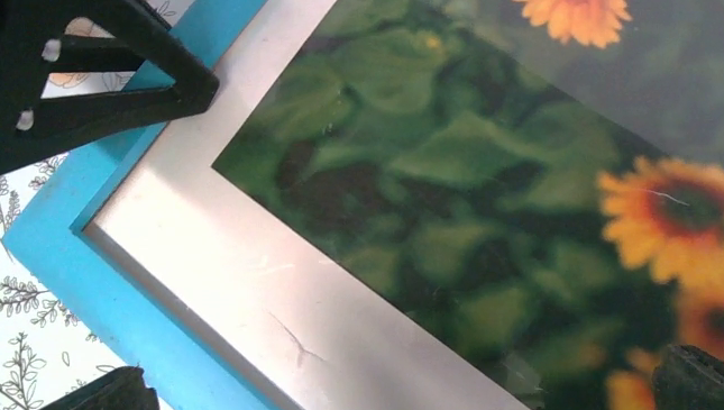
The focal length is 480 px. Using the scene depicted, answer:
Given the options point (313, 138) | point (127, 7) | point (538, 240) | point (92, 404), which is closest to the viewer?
point (92, 404)

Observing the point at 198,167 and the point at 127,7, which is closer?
the point at 127,7

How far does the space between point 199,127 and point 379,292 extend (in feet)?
0.294

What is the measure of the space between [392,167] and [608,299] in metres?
0.079

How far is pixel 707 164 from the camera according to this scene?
0.147m

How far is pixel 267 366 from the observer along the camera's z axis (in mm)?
158

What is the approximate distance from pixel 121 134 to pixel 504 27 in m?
0.142

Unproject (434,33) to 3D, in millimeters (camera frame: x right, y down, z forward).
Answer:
(26, -61, 173)

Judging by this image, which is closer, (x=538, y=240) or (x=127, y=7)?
(x=127, y=7)

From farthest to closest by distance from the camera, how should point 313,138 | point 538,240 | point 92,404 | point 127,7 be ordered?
point 313,138, point 538,240, point 127,7, point 92,404

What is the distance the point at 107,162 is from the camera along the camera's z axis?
6.96 inches

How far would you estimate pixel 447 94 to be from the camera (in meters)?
0.166

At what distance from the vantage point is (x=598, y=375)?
0.451 ft

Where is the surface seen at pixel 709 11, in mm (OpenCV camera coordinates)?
(117, -65, 160)

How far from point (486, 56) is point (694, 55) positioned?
67 mm

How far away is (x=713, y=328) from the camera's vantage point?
0.135 m

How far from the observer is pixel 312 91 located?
0.175 m

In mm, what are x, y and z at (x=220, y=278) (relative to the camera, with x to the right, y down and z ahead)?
(-48, 25, 166)

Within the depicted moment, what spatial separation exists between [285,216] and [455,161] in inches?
2.36

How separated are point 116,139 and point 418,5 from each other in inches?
4.73

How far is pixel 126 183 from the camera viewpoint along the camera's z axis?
179mm

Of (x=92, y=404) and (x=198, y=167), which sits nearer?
(x=92, y=404)

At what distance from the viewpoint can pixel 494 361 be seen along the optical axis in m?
0.144
